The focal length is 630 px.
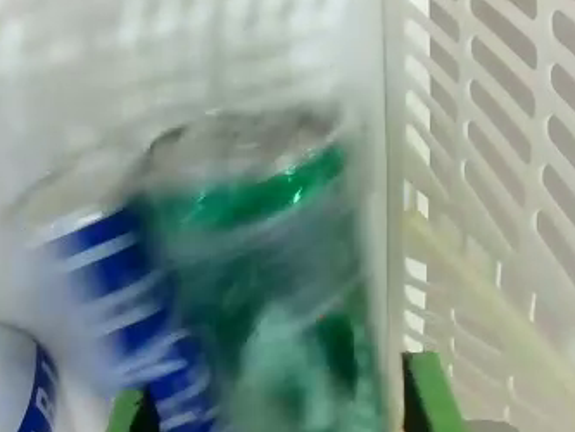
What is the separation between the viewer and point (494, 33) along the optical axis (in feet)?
0.494

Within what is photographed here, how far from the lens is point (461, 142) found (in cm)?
18.1

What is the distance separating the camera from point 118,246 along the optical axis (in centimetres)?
16.5

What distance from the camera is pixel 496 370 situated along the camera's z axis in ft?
0.583

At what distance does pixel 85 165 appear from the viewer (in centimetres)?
20.1

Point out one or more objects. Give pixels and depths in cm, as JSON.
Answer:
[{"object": "blurred green can", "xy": [278, 273], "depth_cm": 18.2}]

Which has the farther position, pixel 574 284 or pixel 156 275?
pixel 156 275

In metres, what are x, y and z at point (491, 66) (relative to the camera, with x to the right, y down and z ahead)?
(0.054, -0.039, 0.156)

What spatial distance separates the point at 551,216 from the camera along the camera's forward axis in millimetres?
142

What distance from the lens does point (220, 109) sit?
206 millimetres

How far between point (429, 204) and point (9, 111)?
0.469 ft

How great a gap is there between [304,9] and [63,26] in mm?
78

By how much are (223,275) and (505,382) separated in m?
0.088

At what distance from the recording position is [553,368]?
0.485ft

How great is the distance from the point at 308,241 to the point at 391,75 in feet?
0.224

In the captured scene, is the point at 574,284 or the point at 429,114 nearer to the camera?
the point at 574,284

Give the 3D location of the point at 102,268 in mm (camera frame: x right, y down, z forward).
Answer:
(-50, 14, 166)
